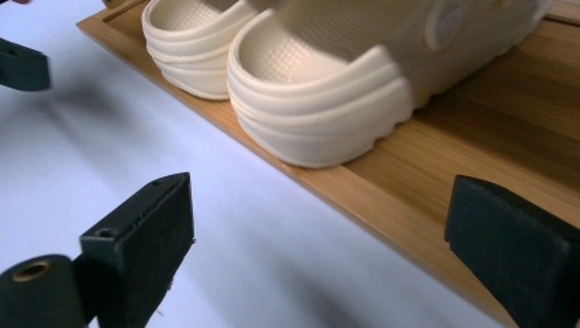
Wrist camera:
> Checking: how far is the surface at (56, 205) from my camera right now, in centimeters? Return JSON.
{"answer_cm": 18.7}
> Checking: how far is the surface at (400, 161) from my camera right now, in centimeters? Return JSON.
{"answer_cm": 16.3}
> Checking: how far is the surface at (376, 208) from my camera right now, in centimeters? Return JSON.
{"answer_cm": 14.5}
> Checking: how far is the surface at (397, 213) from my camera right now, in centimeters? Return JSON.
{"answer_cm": 14.2}
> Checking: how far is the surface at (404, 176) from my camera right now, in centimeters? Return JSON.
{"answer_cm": 15.7}
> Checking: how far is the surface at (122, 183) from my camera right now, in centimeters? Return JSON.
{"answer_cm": 18.9}
